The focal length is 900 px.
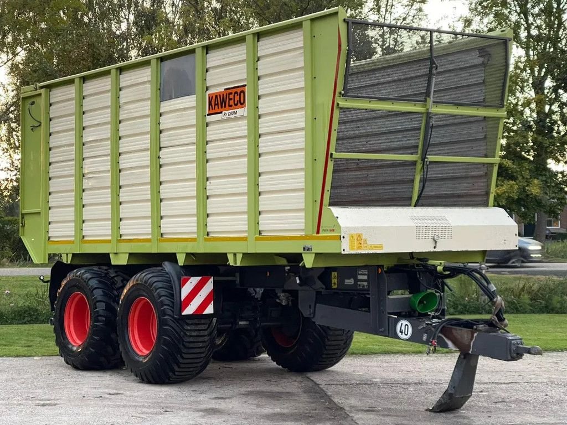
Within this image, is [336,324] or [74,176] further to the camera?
[74,176]

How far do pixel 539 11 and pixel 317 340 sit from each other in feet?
72.9

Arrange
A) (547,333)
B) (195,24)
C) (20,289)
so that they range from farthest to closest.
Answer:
(195,24) > (20,289) > (547,333)

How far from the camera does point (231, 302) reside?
9.61 metres

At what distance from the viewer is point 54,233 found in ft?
35.7

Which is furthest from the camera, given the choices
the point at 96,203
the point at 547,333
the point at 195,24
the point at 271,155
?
the point at 195,24

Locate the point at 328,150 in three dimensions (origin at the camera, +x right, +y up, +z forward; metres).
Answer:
(0.37, 0.52, 7.50)

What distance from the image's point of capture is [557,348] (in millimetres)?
12031

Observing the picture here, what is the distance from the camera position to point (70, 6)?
20125mm

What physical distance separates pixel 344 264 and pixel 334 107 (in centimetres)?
139

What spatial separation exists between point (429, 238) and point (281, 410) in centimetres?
200

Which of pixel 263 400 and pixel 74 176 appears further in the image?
pixel 74 176

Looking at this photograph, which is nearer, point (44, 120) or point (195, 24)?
point (44, 120)

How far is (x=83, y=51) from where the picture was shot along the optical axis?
62.0 ft

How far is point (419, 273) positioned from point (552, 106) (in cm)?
2142

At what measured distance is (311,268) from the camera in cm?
835

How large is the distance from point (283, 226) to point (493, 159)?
7.08 feet

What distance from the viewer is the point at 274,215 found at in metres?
7.98

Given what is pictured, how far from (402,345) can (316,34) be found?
242 inches

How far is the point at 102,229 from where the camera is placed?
10086 millimetres

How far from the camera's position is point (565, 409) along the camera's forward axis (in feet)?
26.4

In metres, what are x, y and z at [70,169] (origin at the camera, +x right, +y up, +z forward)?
(-2.51, 0.51, 10.62)

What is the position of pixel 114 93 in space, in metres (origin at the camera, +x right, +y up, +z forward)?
(-1.86, 1.31, 9.91)
